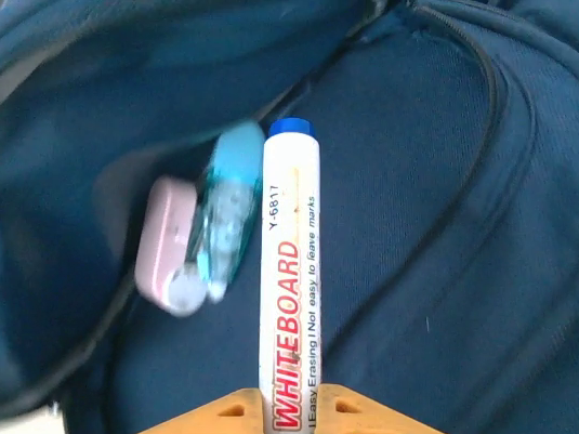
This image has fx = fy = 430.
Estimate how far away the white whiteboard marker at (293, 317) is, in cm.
9.6
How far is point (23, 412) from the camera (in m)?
0.183
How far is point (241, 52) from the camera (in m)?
0.180
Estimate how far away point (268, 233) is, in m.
0.097
